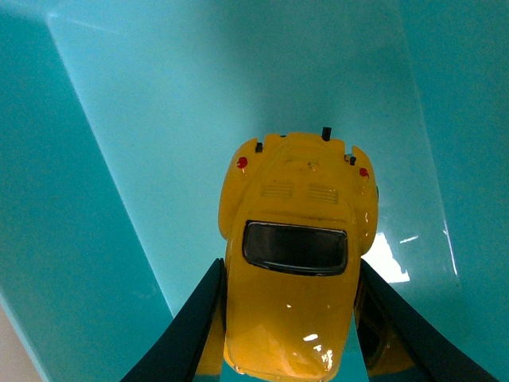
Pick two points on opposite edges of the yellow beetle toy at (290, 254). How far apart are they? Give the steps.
Actual size ~ 3.4 cm
Endpoints: (226, 254), (362, 254)
Size in pixels = 362 - 226 = 136 px
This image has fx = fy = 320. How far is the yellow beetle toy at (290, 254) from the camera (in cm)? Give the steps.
Distance from the camera = focal length * actual size / size in pixels = 320 * 3.4 / 136 = 8.0 cm
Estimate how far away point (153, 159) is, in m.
0.198
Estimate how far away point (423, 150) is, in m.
0.163
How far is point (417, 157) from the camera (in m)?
0.165
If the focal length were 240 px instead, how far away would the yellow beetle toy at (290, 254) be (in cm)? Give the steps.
Distance from the camera = focal length * actual size / size in pixels = 240 * 3.4 / 136 = 6.0 cm
